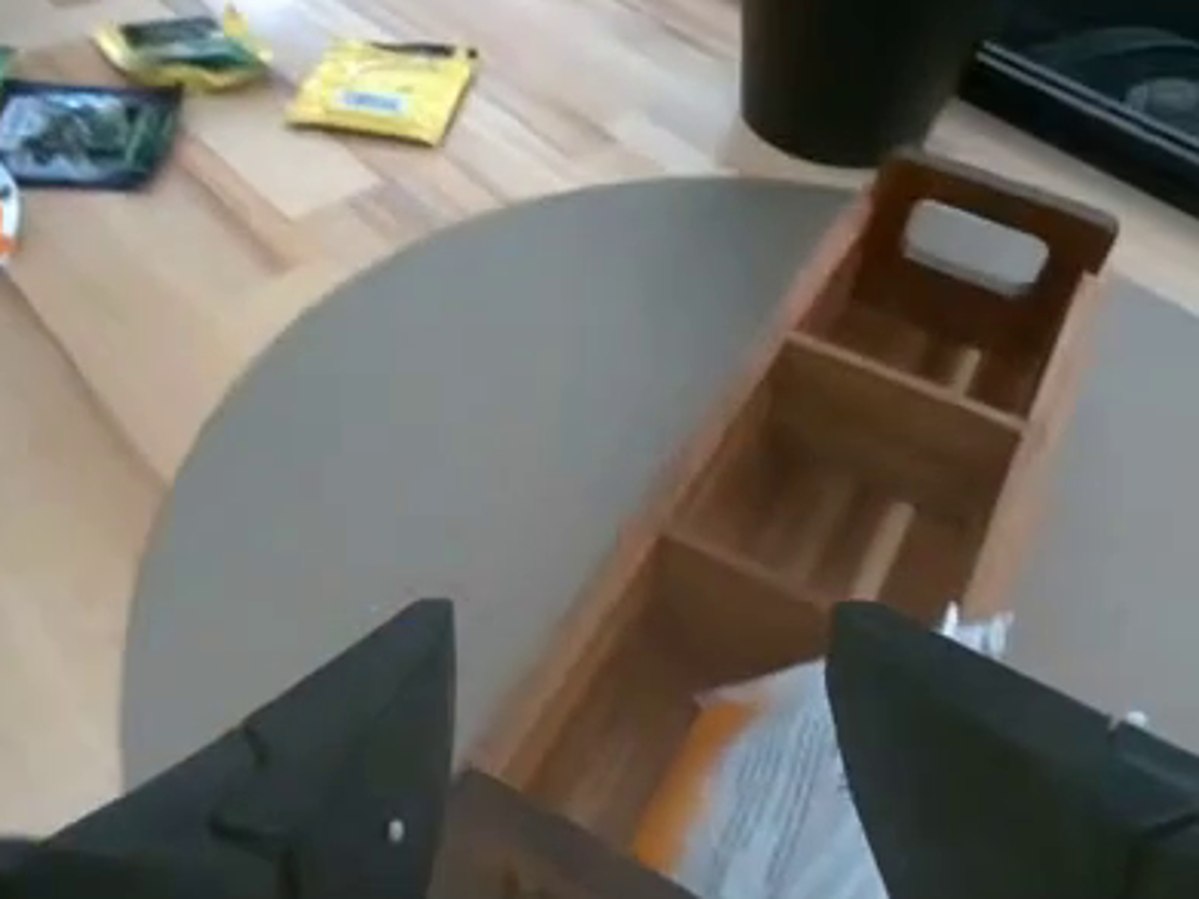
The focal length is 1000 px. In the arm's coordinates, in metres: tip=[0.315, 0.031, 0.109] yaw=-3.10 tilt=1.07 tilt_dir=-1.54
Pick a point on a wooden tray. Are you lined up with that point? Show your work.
Wooden tray: at (857, 480)
Where the gripper would land if lowered vertically: (612, 858)
Gap right in the image ~ 0.076 m
Gap up in the image ~ 0.126 m
Image right, in the arm's axes = (cos(yaw), sin(yaw)) = (cos(-3.10), sin(-3.10)) = (-0.999, -0.042)
Image up, in the arm's axes = (-sin(yaw), cos(yaw)) = (0.042, -0.999)
Move = gap right * image right + gap up * image up = 0.076 * (-0.999, -0.042) + 0.126 * (0.042, -0.999) = (-0.071, -0.129) m
Goal = tip + move = (0.315, 0.031) + (-0.071, -0.129) = (0.244, -0.098) m
Length of the move = sqrt((-0.071)**2 + (-0.129)**2) = 0.147 m
Lined up (within 0.02 m)? 0.147 >= 0.02, so no
